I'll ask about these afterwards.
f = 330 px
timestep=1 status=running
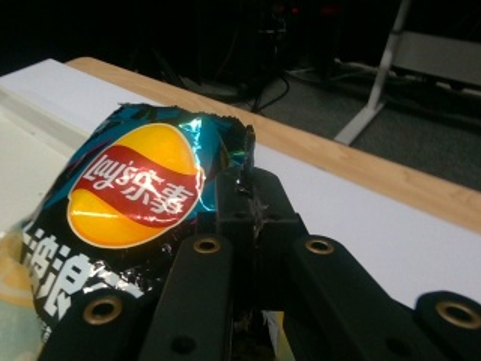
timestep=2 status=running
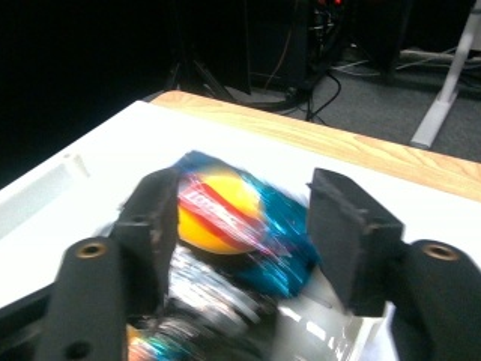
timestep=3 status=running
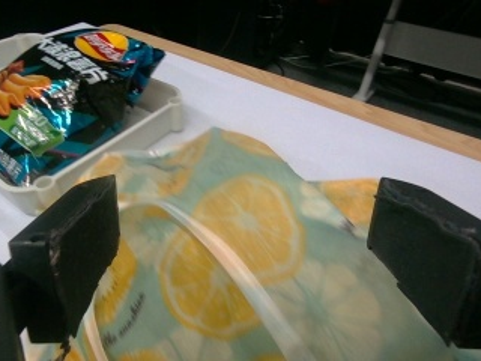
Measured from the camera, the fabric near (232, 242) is 13.7 cm away.
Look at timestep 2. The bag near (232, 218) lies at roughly 19.5 cm from the camera.
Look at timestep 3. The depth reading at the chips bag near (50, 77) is 29.3 cm.
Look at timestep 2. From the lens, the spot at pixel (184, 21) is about 130.4 cm away.
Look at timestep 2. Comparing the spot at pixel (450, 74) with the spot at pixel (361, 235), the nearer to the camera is the spot at pixel (361, 235).
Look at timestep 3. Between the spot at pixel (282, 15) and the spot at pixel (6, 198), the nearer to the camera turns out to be the spot at pixel (6, 198).
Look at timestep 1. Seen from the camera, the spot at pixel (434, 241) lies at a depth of 30.1 cm.
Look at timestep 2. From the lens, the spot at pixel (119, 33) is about 116.3 cm away.
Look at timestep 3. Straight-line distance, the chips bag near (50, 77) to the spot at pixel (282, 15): 182.1 cm.
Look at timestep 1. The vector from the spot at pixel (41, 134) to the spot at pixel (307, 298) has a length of 43.5 cm.
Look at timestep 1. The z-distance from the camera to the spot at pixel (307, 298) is 6.6 cm.
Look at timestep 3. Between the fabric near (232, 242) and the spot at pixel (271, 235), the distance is 1.7 cm.
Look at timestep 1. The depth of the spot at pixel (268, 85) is 188.4 cm.
